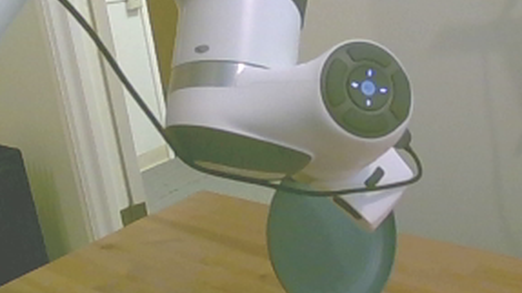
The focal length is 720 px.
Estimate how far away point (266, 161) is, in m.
0.509
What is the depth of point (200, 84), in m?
0.501
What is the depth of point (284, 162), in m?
0.513
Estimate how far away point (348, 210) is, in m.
0.629
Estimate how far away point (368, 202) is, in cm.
62.0
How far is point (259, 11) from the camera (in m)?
0.518
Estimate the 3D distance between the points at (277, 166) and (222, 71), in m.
0.078
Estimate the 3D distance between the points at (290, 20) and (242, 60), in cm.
5.5
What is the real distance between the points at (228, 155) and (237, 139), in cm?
1.4
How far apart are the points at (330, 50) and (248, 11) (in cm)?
7.1
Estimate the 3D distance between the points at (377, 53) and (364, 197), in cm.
16.9
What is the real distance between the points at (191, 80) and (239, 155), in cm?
6.2
